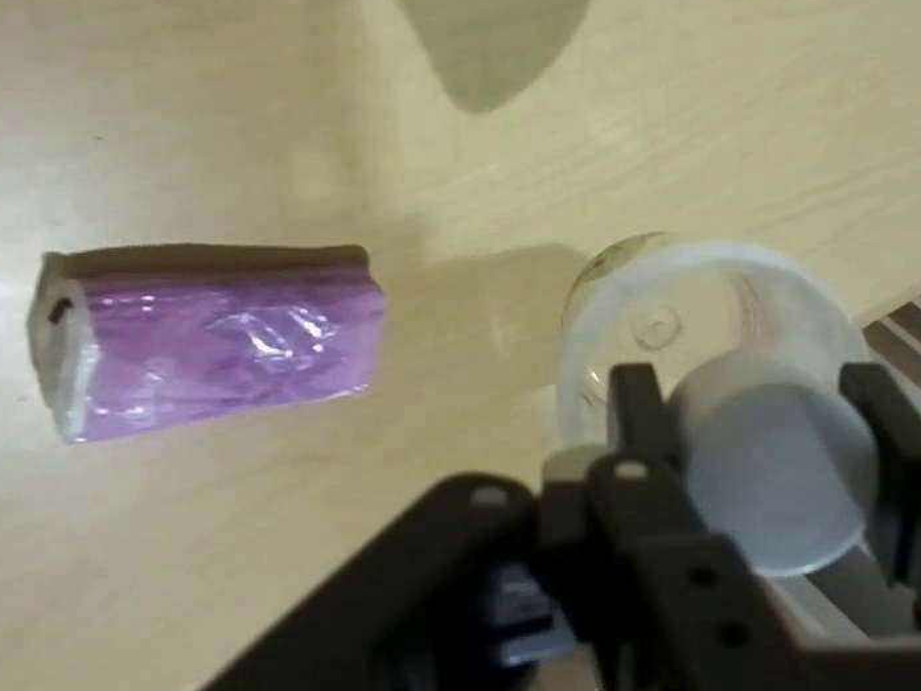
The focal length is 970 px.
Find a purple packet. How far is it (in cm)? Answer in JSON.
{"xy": [165, 349], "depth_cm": 33.3}
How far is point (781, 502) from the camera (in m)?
0.149
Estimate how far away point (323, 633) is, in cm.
9.5
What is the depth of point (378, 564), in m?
0.106
